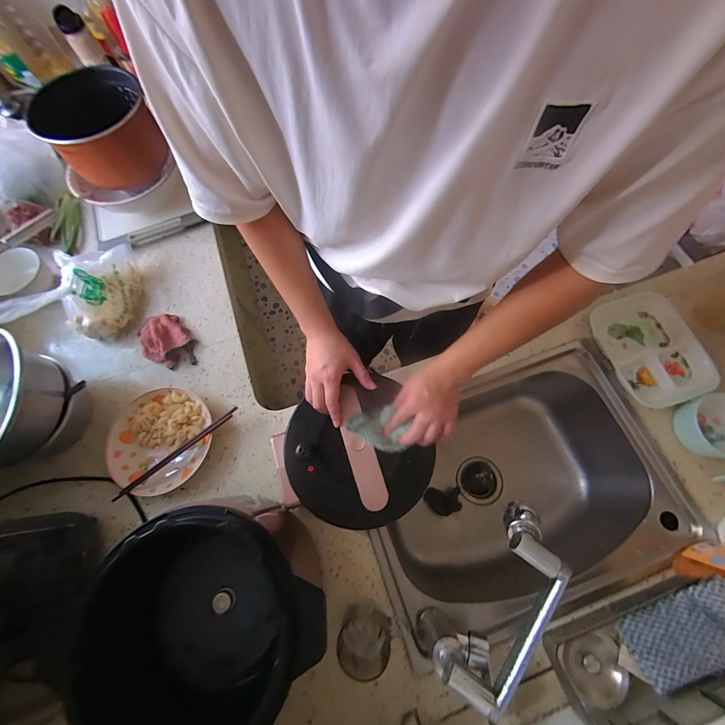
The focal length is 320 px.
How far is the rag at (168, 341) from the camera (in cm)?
68.9
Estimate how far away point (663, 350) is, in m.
0.639
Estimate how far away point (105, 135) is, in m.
0.621
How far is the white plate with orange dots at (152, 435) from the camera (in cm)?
62.5
